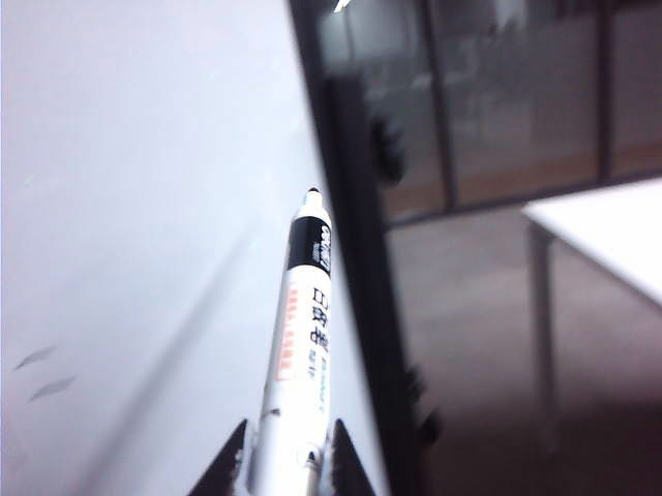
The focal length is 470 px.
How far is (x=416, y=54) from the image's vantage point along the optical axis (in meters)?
2.918

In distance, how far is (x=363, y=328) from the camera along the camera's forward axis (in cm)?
36.1

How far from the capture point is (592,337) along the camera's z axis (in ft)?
6.048

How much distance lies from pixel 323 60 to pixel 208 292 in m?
0.176

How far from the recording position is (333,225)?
33.0 centimetres

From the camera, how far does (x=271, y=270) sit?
337 mm

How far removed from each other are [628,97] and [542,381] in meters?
2.671

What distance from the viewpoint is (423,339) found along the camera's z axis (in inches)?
80.10

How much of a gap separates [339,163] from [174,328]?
0.551ft

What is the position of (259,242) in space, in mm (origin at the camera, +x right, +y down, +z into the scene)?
(-55, -3, 329)

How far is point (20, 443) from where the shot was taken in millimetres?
357

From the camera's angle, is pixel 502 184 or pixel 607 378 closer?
pixel 607 378

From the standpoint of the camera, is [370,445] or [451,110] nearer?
[370,445]

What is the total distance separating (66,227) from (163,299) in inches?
3.03

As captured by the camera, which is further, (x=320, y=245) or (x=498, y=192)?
(x=498, y=192)

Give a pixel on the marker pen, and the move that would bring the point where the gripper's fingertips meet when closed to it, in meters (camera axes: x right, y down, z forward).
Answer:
(301,342), offset (0.000, -0.014, 0.017)

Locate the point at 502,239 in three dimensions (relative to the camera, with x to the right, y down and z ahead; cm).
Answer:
(101.3, -4.5, 289.2)

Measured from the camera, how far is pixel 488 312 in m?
2.137
